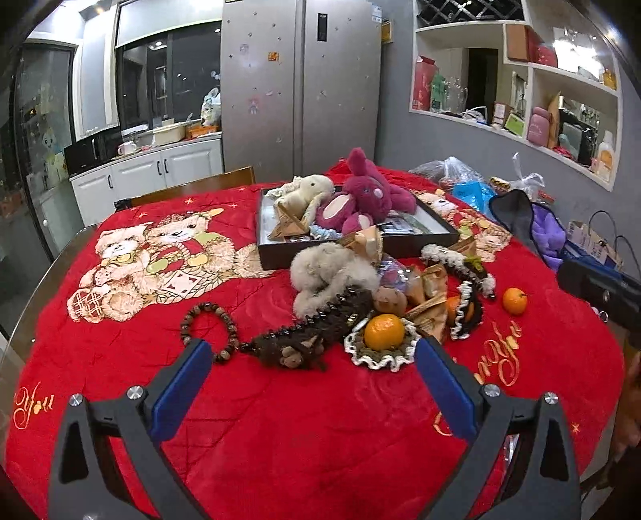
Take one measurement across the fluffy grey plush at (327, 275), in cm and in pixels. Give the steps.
Real size ~ 8.6 cm
Endpoints: (293, 287), (369, 261)
Size in the image = sqrt((369 - 293)**2 + (287 - 261)**2) = 80 px
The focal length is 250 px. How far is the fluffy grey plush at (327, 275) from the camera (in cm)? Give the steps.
Distance = focal length * real size / size in the image = 250 * 8.6 / 80 = 26.9 cm
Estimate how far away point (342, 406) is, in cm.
17.4
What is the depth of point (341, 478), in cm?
12.6
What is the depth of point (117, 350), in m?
0.194
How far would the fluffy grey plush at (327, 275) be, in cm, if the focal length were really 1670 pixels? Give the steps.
Distance = focal length * real size / size in the image = 1670 * 8.6 / 80 = 179.5 cm
